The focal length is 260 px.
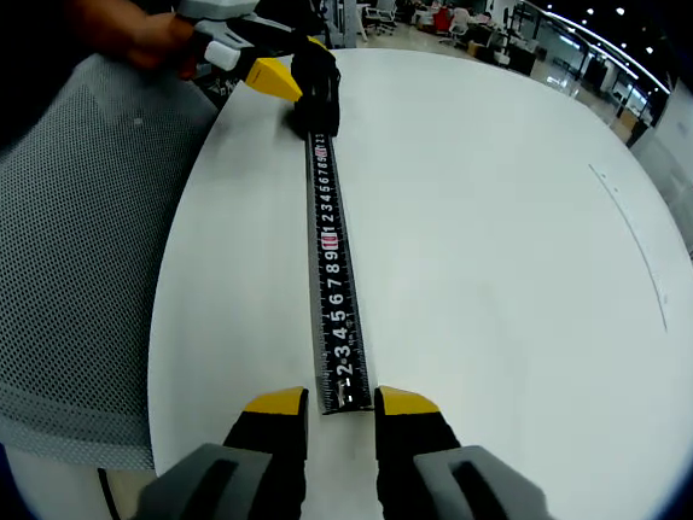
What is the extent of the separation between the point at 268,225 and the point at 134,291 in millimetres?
130

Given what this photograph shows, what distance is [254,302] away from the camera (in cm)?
15.6

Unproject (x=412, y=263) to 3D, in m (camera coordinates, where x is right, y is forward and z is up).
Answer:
(0.044, 0.169, -0.002)

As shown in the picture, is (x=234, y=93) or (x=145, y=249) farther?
(x=234, y=93)

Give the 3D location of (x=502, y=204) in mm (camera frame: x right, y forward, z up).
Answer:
(142, 198, 52)

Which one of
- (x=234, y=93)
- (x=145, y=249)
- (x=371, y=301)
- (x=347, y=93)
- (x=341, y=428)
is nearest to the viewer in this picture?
(x=341, y=428)

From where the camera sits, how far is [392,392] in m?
0.095

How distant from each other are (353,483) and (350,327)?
93mm

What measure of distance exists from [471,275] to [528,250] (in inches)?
2.68

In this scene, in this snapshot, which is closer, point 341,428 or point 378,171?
point 341,428

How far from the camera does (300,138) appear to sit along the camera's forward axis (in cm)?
24.4

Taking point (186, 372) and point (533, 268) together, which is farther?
point (533, 268)

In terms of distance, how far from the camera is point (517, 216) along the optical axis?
7.55 inches

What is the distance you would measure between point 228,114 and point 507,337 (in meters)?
0.406

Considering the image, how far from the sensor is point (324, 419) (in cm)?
12.1

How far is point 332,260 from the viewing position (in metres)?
0.158

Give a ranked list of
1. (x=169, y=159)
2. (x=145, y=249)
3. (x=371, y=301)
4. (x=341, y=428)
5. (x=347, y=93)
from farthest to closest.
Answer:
1. (x=347, y=93)
2. (x=169, y=159)
3. (x=145, y=249)
4. (x=371, y=301)
5. (x=341, y=428)

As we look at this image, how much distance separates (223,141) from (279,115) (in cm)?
7.6

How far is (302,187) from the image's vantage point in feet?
0.675

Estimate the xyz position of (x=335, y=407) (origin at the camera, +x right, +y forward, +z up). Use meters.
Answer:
(-0.006, 0.111, -0.073)

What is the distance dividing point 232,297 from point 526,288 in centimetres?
21.3

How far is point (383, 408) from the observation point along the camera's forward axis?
0.278 feet

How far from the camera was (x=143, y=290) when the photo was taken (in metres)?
0.166
